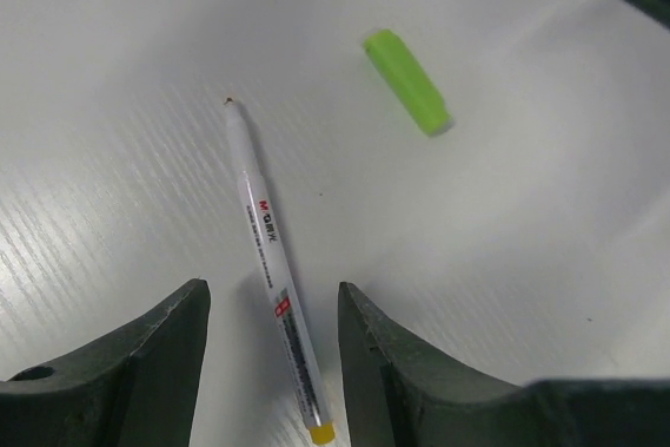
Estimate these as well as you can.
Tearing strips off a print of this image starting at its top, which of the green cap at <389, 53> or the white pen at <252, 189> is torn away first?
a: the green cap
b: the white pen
a
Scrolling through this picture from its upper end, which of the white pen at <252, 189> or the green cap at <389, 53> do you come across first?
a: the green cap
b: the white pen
a
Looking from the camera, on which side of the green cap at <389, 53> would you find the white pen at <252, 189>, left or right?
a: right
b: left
b
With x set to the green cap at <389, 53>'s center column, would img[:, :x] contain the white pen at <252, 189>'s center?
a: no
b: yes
b
